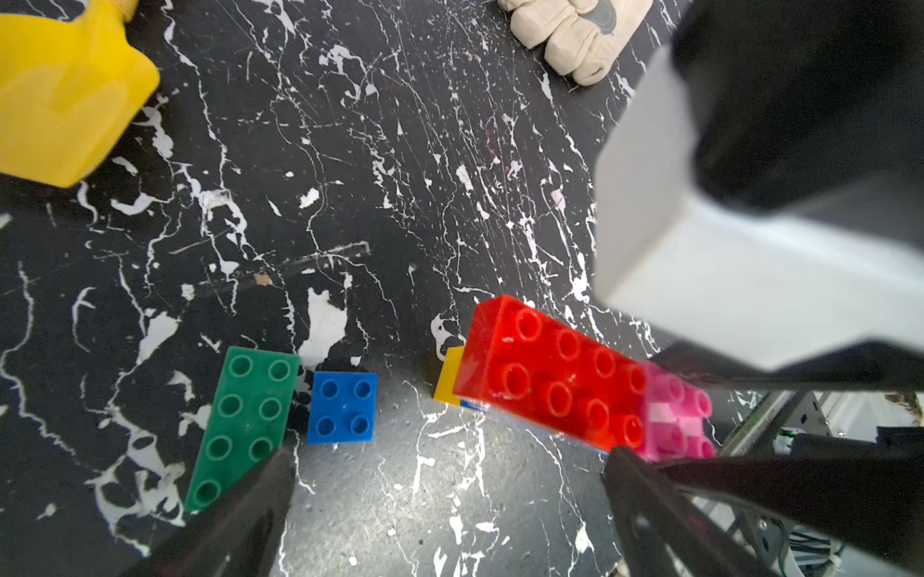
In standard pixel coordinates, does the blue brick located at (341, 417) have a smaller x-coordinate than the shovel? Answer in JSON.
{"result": "no"}
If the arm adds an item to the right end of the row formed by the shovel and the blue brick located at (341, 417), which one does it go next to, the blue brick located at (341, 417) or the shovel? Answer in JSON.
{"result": "the blue brick"}
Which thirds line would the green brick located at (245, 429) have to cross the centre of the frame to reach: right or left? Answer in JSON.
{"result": "right"}
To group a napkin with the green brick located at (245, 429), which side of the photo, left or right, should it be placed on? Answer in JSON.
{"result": "left"}
